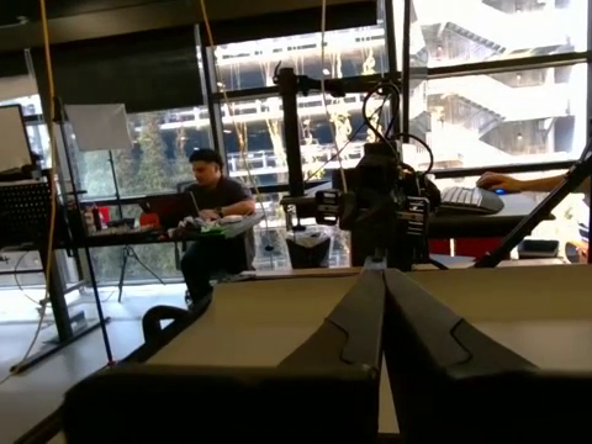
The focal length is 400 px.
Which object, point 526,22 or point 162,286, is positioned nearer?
point 526,22

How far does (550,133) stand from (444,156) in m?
0.850

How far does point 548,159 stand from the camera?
304.2cm

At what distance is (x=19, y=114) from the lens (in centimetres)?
321.0

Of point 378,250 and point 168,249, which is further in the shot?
point 168,249

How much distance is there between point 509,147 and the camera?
309.9 centimetres

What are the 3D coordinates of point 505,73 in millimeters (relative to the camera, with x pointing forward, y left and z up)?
(3011, -1659, 1183)

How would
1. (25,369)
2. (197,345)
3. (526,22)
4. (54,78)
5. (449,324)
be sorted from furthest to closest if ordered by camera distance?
1. (54,78)
2. (526,22)
3. (25,369)
4. (197,345)
5. (449,324)

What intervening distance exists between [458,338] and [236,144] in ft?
11.567

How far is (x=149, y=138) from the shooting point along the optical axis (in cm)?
358.1

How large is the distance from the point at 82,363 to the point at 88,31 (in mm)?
2531

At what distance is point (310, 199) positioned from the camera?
1217 millimetres

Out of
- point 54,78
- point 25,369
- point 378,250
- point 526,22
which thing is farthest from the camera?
point 54,78

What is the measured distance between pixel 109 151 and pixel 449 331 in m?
3.646

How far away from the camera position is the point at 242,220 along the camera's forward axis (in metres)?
2.408

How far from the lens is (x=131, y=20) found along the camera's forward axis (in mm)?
3267

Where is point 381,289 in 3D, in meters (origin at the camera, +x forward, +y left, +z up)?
(0.093, -0.020, -0.016)

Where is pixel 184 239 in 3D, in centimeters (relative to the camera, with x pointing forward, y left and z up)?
(211.7, 56.6, -9.3)

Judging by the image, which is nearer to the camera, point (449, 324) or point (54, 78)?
point (449, 324)

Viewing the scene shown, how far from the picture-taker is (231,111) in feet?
11.266

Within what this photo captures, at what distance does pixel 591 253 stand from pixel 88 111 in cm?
327.7

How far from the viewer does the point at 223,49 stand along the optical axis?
3.361 meters

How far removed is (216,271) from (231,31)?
6.436ft
